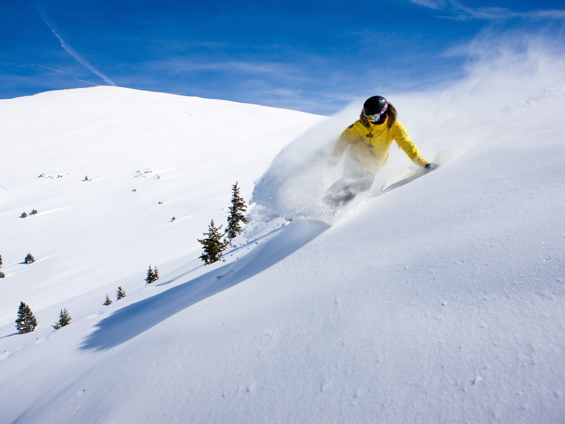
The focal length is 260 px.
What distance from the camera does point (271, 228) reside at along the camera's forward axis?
6.04 m

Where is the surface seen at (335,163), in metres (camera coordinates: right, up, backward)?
(0.85, 0.78, -4.20)

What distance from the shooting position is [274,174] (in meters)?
4.52

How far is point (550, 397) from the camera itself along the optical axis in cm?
94

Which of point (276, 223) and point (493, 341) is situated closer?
point (493, 341)

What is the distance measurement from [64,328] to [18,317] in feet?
37.7

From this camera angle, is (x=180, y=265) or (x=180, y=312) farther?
(x=180, y=265)

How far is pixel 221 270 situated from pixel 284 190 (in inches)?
65.8

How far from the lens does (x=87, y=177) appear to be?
111 feet

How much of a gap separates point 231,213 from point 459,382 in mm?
12078

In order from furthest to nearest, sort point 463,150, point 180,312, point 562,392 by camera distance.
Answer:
1. point 463,150
2. point 180,312
3. point 562,392

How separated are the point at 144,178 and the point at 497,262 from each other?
35.1 metres

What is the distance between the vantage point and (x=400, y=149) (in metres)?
4.83

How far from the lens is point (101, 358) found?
2632 millimetres

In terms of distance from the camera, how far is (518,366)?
3.48 ft

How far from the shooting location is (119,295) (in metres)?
9.87

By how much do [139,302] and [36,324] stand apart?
373 inches

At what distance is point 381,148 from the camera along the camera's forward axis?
396 centimetres

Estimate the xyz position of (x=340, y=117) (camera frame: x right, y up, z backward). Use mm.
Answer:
(1177, 1916, -5296)

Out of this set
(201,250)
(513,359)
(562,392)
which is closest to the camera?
(562,392)

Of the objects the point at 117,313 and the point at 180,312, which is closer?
the point at 180,312

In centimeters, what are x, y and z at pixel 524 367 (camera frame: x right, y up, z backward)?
(96, -61, -105)

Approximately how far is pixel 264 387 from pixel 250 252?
2.87 metres
